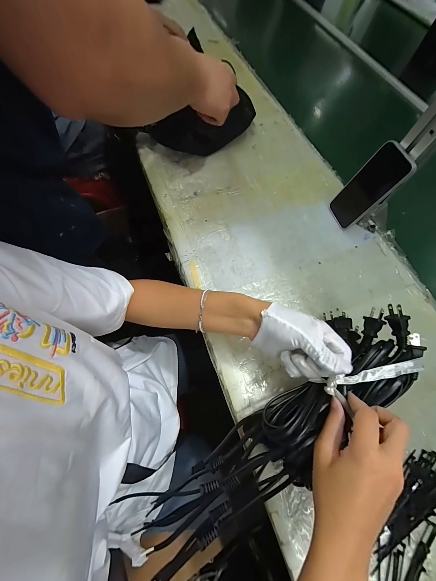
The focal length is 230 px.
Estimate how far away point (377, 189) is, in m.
0.426
